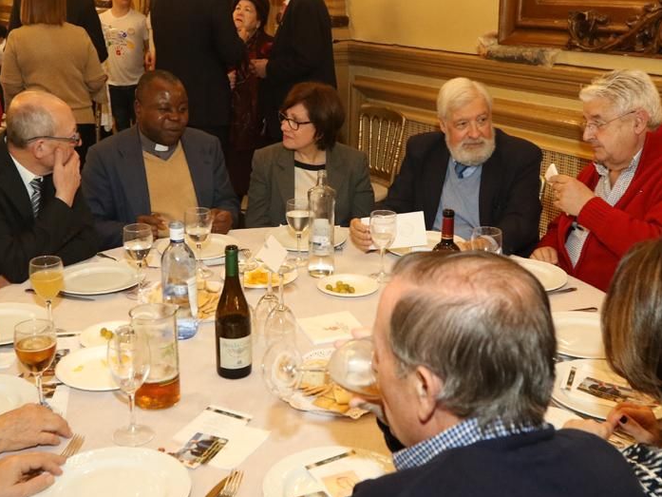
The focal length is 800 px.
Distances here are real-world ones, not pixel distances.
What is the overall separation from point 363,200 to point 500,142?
622mm

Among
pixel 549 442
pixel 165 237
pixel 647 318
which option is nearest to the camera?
pixel 549 442

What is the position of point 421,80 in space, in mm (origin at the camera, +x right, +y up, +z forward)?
(605, 1132, 5427)

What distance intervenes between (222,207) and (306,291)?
1.21 m

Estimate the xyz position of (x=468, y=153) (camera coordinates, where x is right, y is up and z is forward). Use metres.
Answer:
(0.55, 0.38, 3.27)

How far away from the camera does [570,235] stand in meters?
3.15

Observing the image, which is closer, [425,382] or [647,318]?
[425,382]

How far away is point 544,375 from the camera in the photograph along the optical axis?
114 centimetres

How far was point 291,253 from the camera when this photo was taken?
271cm

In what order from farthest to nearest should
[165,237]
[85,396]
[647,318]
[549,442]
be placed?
[165,237]
[85,396]
[647,318]
[549,442]

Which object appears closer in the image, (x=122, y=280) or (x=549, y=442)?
(x=549, y=442)

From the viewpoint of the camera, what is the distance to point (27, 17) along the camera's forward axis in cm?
522

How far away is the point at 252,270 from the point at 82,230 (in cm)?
67

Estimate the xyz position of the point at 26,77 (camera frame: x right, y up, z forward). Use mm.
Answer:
(-2046, 1148, 5273)

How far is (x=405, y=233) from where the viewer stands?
2.69m

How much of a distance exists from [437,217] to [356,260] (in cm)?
82

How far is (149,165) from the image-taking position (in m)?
3.41

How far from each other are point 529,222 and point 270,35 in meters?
3.42

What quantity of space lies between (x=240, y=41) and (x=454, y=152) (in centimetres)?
234

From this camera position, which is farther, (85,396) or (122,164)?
(122,164)

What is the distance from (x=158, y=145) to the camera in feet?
11.2

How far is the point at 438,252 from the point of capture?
1.25 meters

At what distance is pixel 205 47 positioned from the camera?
5.13 meters
